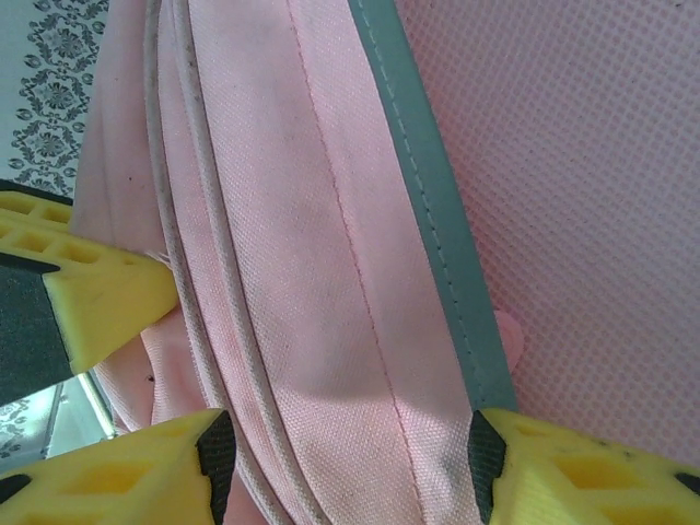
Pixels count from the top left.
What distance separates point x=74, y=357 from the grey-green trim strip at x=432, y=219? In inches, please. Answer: 4.3 in
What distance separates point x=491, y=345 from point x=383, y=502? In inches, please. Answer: 1.8 in
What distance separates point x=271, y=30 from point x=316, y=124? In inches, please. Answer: 1.0 in
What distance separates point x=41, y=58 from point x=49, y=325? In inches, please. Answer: 19.9 in
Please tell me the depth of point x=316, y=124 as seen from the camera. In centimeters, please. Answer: 10.1 cm
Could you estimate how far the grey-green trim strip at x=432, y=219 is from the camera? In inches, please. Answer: 3.4 in
